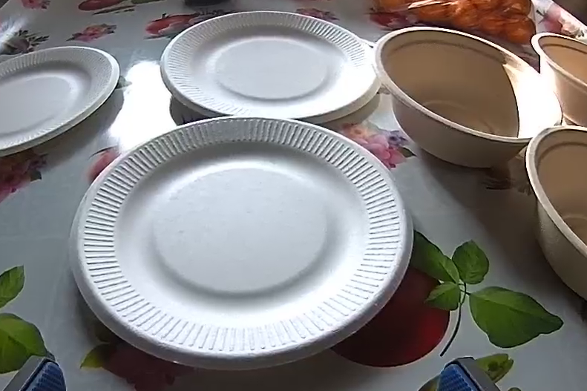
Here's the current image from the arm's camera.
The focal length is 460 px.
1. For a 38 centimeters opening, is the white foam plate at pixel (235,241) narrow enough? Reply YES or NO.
YES
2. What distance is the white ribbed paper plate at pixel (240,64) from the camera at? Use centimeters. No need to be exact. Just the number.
36
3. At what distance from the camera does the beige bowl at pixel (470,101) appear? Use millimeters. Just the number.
303
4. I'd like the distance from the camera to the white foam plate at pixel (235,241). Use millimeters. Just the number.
235
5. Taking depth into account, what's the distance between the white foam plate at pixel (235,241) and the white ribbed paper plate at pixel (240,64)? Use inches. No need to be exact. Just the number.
8
